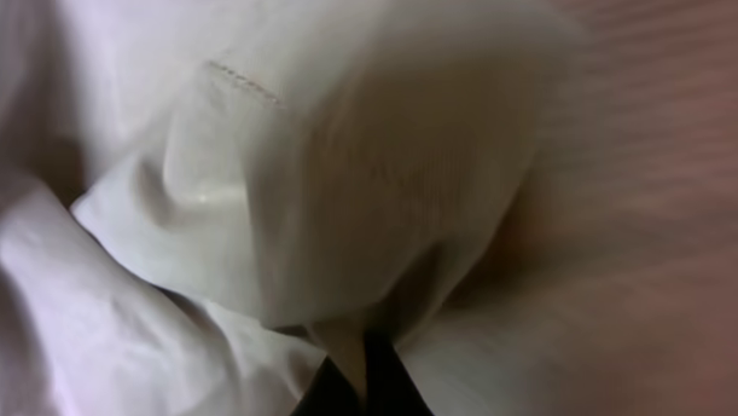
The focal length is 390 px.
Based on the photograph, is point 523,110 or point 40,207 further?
point 40,207

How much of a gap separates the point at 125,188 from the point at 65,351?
2.64 inches

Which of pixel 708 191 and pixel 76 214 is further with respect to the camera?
pixel 76 214

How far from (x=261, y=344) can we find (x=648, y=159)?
4.65 inches

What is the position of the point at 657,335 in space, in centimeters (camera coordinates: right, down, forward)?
(7.6, 3.4, 10.4)

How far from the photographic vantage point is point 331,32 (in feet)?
0.34

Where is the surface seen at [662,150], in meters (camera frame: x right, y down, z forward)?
(0.073, -0.014, 0.098)

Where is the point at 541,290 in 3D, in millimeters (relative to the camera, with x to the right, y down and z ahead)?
(47, 23, 107)

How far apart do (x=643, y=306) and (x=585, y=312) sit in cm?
1.4

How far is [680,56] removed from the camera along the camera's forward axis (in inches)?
3.71

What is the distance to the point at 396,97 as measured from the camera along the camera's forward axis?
10.4cm

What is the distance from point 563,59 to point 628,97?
0.72 inches

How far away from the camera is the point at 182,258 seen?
12.0 cm

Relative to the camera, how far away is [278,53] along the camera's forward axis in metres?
0.11

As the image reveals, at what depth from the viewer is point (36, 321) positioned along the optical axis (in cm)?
13.7

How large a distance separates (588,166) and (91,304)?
16.0 centimetres

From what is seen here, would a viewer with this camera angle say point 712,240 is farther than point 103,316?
No

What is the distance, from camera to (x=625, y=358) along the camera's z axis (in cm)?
10.6

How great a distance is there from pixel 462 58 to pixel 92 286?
13.7cm

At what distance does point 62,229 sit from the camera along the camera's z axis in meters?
0.13

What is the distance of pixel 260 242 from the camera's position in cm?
11.4
